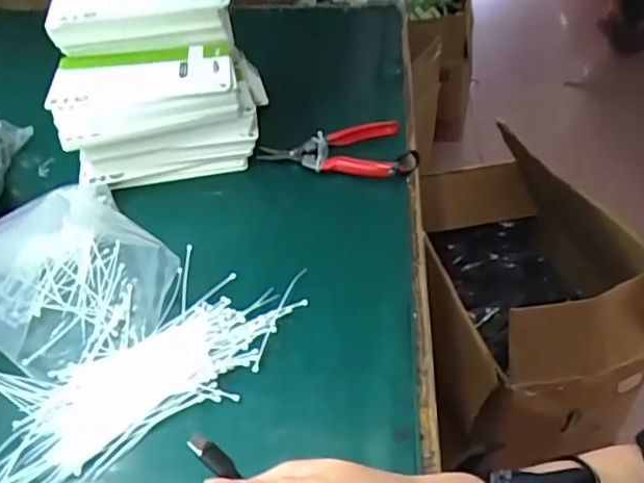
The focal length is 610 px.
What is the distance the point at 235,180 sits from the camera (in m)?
0.673

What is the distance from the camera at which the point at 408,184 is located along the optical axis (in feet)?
2.137

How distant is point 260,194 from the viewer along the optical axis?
657mm

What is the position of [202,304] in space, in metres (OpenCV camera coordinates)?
(-0.103, 0.055, 0.529)

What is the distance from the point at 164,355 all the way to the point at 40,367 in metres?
0.099

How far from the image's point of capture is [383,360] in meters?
0.499

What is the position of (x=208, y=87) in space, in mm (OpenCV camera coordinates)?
(-111, -151, 600)

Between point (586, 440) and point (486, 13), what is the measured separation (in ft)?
6.877

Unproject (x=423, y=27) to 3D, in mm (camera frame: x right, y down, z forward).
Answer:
(288, -604, 1704)

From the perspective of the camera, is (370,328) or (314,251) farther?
(314,251)

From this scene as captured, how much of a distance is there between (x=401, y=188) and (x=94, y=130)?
32.1 cm

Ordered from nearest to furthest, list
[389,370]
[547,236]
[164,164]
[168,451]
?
1. [168,451]
2. [389,370]
3. [164,164]
4. [547,236]

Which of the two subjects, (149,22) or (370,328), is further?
(149,22)

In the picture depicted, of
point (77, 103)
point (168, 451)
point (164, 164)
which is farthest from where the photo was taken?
point (164, 164)

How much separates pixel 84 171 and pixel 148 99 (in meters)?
0.107

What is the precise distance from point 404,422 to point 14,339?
0.333 meters

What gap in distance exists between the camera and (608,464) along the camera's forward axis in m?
0.382

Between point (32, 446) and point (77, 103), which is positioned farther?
point (77, 103)

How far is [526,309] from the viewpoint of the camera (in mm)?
944

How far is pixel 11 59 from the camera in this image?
97.3 cm

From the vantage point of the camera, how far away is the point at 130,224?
57.0 centimetres

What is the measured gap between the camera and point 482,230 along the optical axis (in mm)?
1470

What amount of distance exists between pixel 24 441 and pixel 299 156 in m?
0.385
